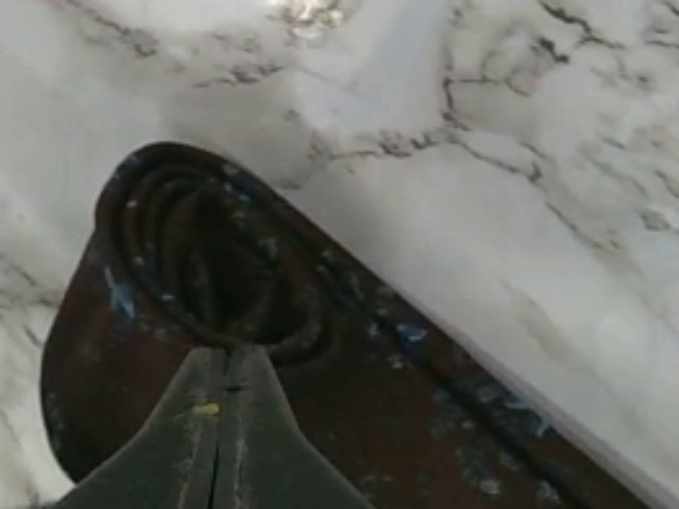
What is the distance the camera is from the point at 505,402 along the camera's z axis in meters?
0.209

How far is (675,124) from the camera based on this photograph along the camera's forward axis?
186 mm

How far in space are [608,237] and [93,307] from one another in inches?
4.02

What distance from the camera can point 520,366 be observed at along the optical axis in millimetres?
211

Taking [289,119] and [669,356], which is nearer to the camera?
[669,356]

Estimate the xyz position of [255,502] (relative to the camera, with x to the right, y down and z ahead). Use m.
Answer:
(-0.007, 0.022, 0.089)

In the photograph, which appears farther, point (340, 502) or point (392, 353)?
point (392, 353)

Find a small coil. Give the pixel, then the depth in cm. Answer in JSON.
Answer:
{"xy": [194, 242], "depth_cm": 21.6}

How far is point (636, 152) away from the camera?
191 mm

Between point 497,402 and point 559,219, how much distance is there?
0.039 m

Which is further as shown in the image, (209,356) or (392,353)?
(392,353)

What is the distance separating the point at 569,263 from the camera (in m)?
0.202

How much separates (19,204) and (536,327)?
0.150 m

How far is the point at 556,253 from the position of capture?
20.2 cm

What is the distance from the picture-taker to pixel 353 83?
0.217 metres

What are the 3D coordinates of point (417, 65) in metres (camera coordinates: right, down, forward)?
(0.016, -0.039, 0.209)

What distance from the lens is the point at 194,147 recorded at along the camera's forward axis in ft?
0.762

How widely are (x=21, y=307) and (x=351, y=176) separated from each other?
119 mm
